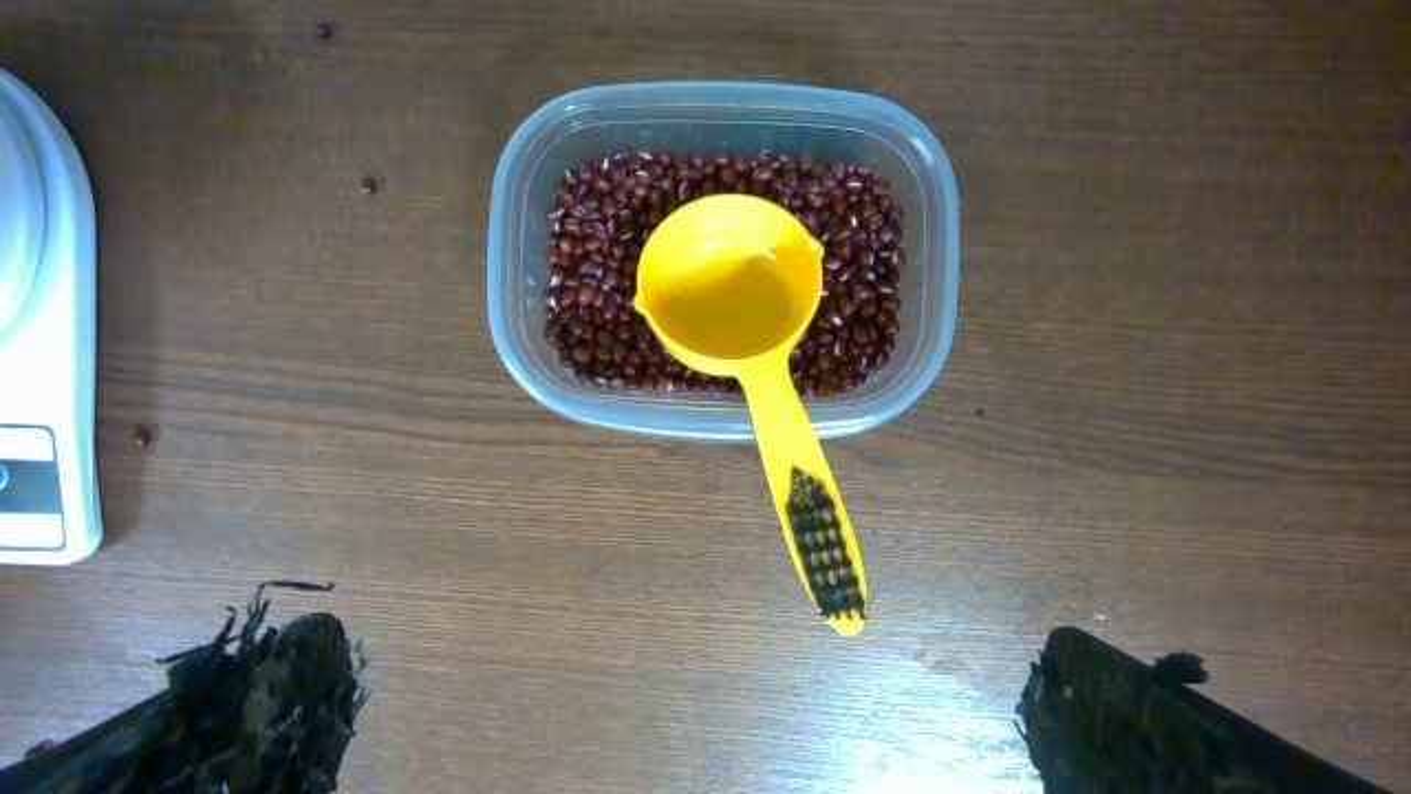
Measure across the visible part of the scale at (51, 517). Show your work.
Real span ~ 19.4 cm
Opposite edges: (50, 113), (50, 563)
Apparent span = 563 - 113 = 450 px
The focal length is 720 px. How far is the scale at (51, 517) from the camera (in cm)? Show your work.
Depth = focal length * real span / apparent span = 720 * 19.4 / 450 = 31.0 cm
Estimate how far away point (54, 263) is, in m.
0.30
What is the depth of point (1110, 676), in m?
0.08
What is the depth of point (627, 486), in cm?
31.9
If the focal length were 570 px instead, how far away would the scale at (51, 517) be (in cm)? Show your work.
Depth = focal length * real span / apparent span = 570 * 19.4 / 450 = 24.6 cm
